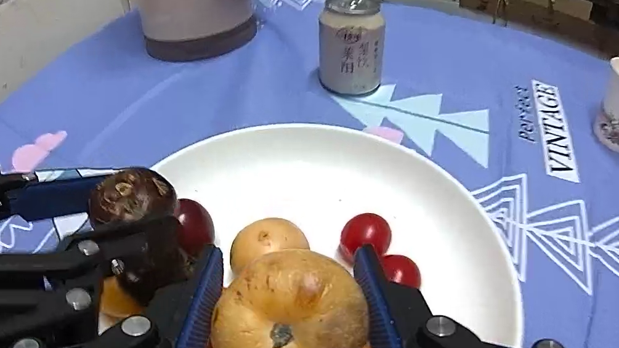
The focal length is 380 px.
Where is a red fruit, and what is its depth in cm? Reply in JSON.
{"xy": [366, 229], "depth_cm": 21.5}
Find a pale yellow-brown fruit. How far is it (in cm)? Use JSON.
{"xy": [291, 324], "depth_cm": 9.4}
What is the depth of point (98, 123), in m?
0.366
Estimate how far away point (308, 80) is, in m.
0.398
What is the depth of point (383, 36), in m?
0.343
